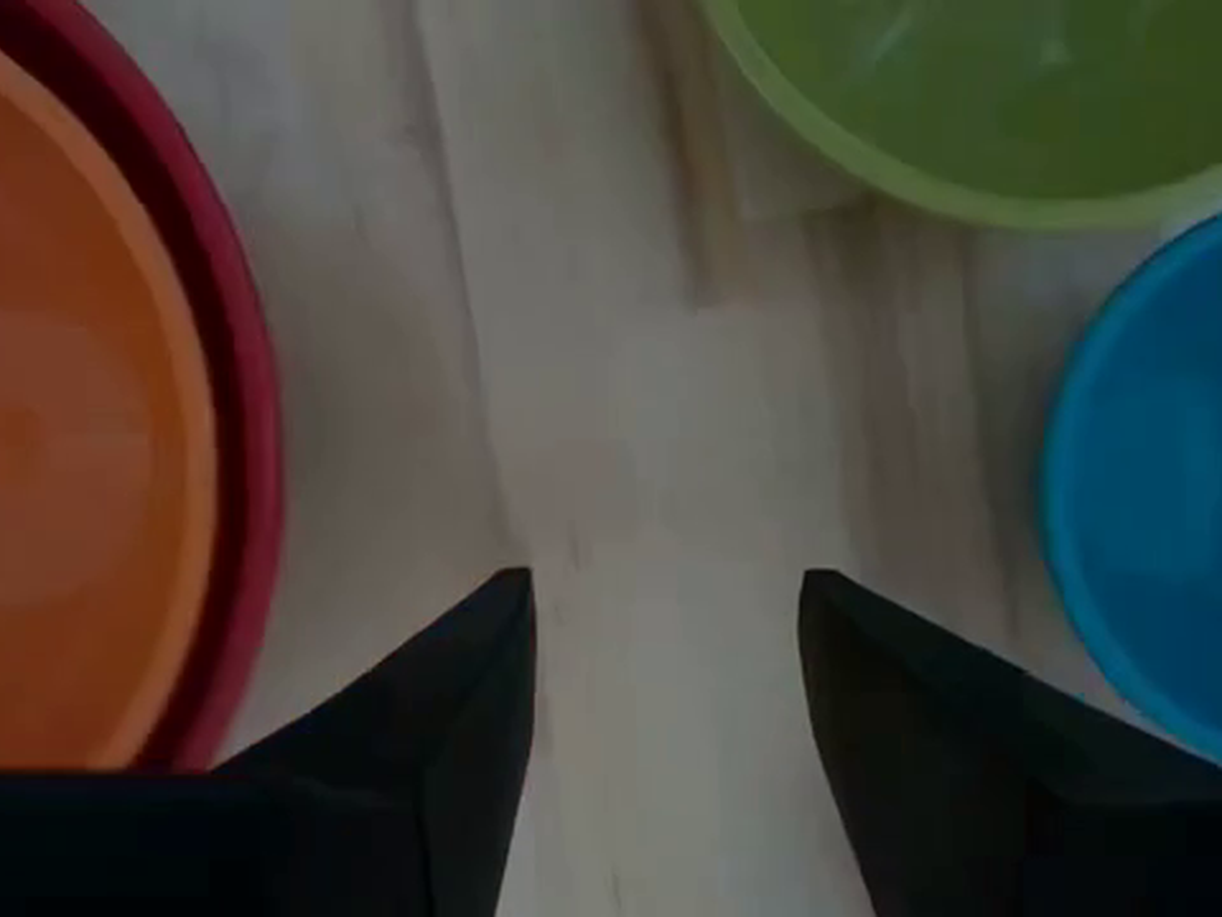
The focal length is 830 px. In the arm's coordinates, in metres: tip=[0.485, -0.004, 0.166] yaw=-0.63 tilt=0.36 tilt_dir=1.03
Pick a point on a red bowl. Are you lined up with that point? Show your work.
Red bowl: at (103, 67)
Where the gripper would land: (625, 518)
Offset right in the picture ≈ -0.114 m
Offset up in the picture ≈ 0.102 m
Picture right, in the arm's axes = (cos(yaw), sin(yaw)) = (cos(-0.63), sin(-0.63)) = (0.808, -0.589)
Picture up, in the arm's axes = (-sin(yaw), cos(yaw)) = (0.589, 0.808)
Move = offset right · picture right + offset up · picture up = -0.114 · (0.808, -0.589) + 0.102 · (0.589, 0.808) = (-0.032, 0.150) m
Goal = tip + move = (0.485, -0.004) + (-0.032, 0.150) = (0.453, 0.146) m
Distance to move = √((-0.032)² + 0.150²) = 0.153 m
Lined up (within 0.02 m)? 0.153 ≥ 0.02, so no
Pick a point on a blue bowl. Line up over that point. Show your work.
Blue bowl: at (1218, 441)
Where the gripper would land: (625, 518)
Offset right in the picture ≈ 0.191 m
Offset up in the picture ≈ 0.025 m
Picture right, in the arm's axes = (cos(yaw), sin(yaw)) = (cos(-0.63), sin(-0.63)) = (0.808, -0.589)
Picture up, in the arm's axes = (-sin(yaw), cos(yaw)) = (0.589, 0.808)
Move = offset right · picture right + offset up · picture up = 0.191 · (0.808, -0.589) + 0.025 · (0.589, 0.808) = (0.169, -0.092) m
Goal = tip + move = (0.485, -0.004) + (0.169, -0.092) = (0.654, -0.096) m
Distance to move = √(0.169² + (-0.092)²) = 0.192 m
Lined up already (within 0.02 m)? 0.192 ≥ 0.02, so no
